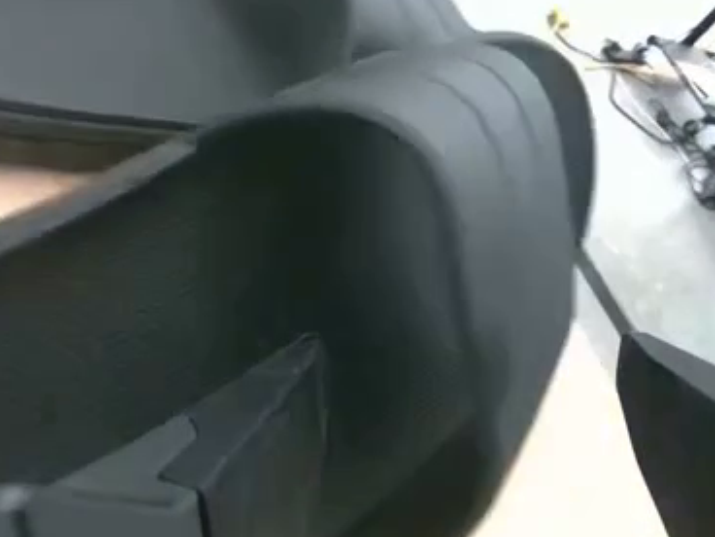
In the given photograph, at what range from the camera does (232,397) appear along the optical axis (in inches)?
3.17

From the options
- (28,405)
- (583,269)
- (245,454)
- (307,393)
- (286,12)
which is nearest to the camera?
(245,454)

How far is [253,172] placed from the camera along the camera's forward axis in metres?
0.126

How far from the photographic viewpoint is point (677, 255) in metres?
2.142

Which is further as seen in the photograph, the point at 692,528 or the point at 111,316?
the point at 111,316

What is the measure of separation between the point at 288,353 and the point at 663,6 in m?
3.962

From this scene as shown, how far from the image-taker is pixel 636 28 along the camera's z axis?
120.21 inches

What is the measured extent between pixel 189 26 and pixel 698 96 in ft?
10.103

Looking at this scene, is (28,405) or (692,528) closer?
(692,528)

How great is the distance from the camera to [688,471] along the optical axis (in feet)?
0.262

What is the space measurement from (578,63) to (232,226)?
2.802m

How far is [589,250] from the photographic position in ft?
6.398

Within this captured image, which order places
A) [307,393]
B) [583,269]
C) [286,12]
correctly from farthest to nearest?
[583,269], [286,12], [307,393]

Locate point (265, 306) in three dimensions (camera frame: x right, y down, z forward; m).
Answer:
(-0.019, 0.008, 0.135)

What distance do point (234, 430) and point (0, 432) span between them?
2.94 inches

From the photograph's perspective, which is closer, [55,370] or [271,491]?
[271,491]

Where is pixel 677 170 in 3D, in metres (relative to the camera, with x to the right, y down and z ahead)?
(1.323, -0.406, 2.482)

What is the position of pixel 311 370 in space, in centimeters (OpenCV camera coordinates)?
(-0.6, 1.5, 9.2)

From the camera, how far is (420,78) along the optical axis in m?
0.114

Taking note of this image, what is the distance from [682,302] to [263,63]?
2125mm

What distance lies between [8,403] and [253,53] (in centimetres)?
12.7

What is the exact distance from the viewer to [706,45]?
9.705 ft

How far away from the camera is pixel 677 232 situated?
2.223 m
